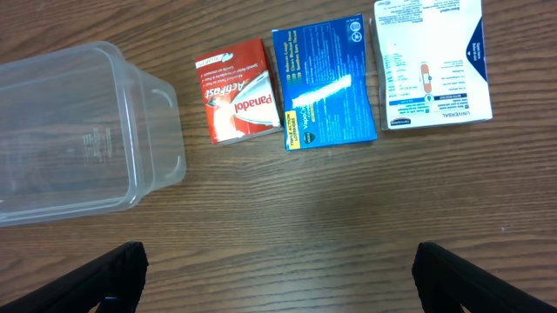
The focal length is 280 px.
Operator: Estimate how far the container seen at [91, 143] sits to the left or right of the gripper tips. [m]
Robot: Maybe 0.223 metres left.
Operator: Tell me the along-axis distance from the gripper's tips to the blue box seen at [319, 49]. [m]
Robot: I'd say 0.196 metres.
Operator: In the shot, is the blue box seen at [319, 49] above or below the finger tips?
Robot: In the shot, the blue box seen at [319, 49] is above the finger tips.
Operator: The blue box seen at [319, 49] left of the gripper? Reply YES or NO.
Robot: NO.
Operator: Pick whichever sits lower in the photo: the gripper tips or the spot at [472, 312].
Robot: In the photo, the spot at [472, 312] appears lower than the gripper tips.
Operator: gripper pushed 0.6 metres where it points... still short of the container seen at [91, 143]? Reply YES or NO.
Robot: NO.
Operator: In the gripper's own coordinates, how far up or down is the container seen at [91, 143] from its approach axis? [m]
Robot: It's 0.055 metres down.
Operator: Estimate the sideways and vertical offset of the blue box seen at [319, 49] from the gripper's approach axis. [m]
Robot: Shift 0.038 metres right and 0.053 metres up.
